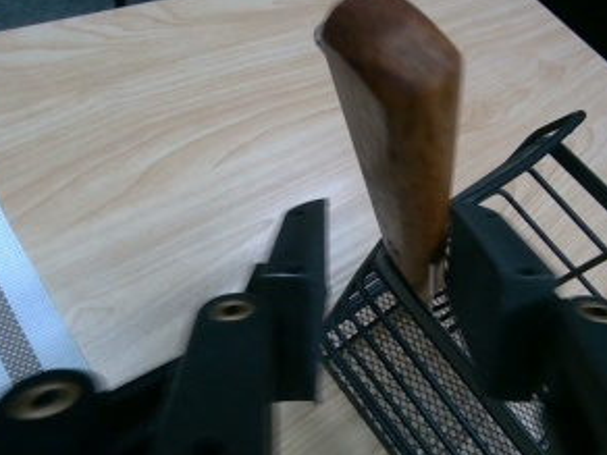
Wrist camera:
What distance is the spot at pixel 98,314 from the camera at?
Roughly 9 in from the viewpoint.

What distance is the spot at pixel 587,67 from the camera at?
Roughly 16 in from the viewpoint.

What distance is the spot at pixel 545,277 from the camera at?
Roughly 3 in from the viewpoint.

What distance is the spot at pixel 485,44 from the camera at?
Roughly 15 in from the viewpoint.

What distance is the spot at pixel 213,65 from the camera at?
Roughly 12 in from the viewpoint.

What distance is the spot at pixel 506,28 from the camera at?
Roughly 16 in from the viewpoint.

